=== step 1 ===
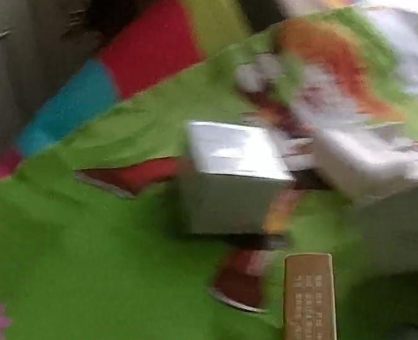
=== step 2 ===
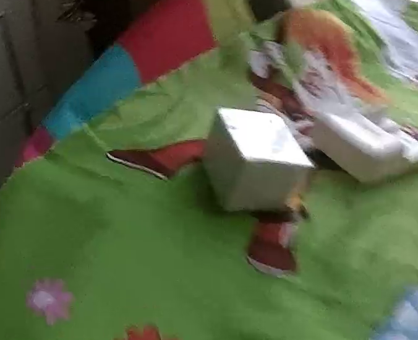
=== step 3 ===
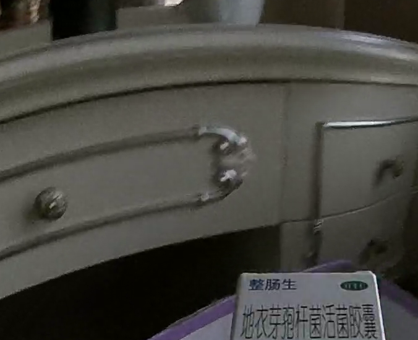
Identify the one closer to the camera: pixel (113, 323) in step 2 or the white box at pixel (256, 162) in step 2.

pixel (113, 323) in step 2

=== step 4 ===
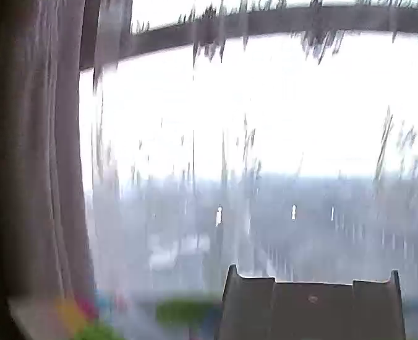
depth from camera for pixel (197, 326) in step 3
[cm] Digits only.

25.6

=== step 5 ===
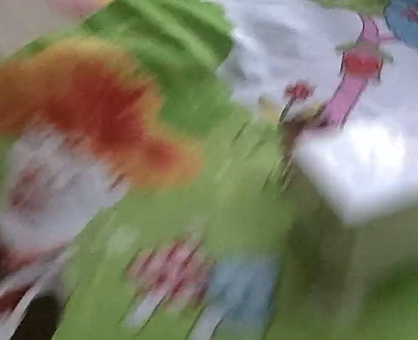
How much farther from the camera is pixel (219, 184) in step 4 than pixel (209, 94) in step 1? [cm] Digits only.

41.0

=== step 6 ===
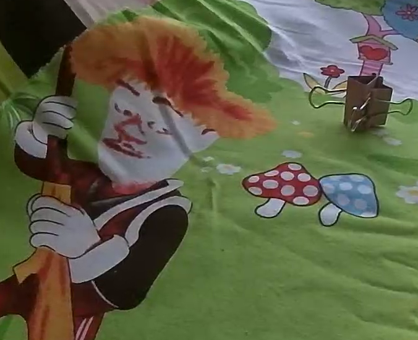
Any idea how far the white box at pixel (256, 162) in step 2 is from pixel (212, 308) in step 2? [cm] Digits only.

6.9

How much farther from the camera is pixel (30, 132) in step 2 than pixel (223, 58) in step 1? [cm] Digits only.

14.1

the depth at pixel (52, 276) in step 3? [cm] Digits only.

32.7

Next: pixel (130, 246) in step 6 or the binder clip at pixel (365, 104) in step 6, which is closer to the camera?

pixel (130, 246) in step 6

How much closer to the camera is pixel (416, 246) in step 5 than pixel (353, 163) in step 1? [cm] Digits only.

7.2

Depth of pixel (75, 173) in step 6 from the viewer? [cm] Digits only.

18.7

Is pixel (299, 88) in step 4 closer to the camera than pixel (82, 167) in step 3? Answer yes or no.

no

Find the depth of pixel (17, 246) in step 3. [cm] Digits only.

30.5

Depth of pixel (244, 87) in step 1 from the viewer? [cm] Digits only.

25.7

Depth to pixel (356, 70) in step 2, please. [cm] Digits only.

34.5

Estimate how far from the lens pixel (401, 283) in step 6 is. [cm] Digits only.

12.4

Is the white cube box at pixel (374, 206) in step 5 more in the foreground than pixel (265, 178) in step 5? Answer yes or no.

yes

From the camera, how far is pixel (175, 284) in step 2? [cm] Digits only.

15.8

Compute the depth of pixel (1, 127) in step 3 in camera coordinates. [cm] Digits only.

27.1

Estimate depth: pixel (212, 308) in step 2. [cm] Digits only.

15.4

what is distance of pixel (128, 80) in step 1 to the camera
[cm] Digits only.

22.3

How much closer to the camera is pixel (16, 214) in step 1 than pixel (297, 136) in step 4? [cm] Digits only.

44.7

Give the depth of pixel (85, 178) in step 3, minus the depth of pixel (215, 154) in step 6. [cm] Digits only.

10.6

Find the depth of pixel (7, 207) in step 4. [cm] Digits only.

46.5

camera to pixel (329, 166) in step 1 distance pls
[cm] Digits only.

20.0

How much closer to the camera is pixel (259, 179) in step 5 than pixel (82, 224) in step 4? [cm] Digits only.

43.5

